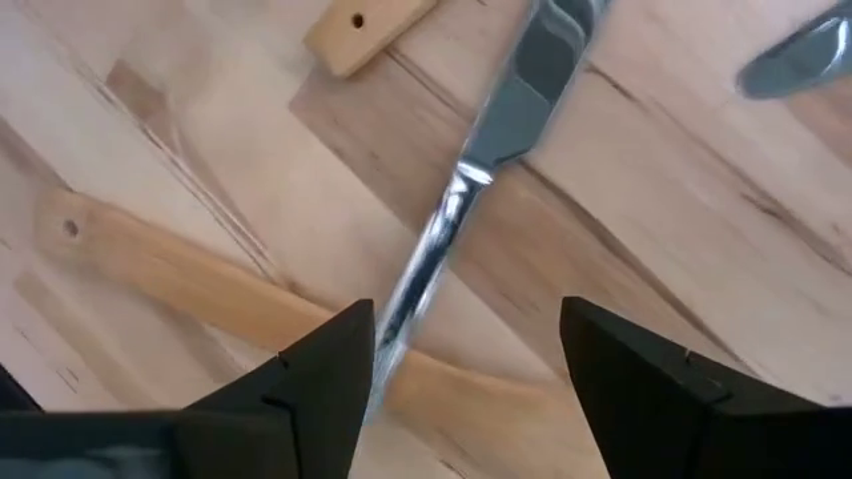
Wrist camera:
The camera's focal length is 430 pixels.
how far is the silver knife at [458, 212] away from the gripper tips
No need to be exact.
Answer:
0.04 meters
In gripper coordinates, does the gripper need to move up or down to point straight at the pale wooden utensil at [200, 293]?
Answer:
down
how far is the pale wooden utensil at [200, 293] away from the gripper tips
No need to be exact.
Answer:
0.12 meters
